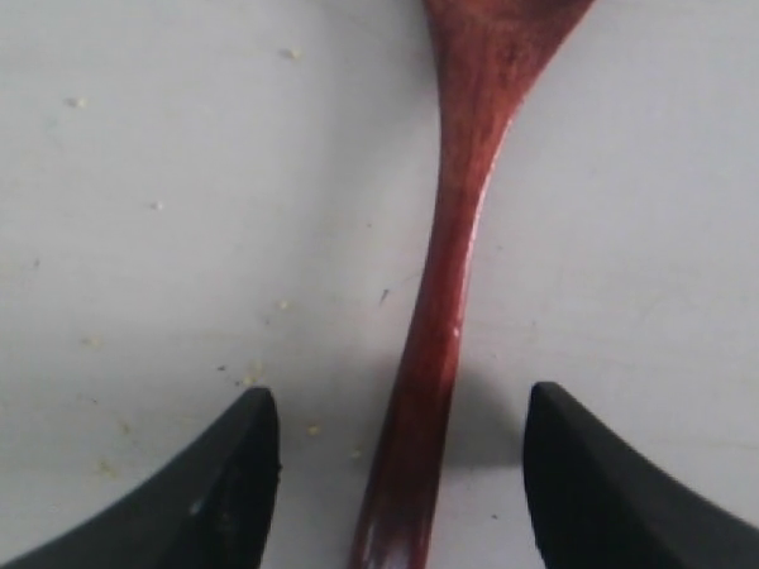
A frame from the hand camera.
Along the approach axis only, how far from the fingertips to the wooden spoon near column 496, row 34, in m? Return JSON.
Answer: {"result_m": 0.015}
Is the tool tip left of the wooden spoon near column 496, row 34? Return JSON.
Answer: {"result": true}
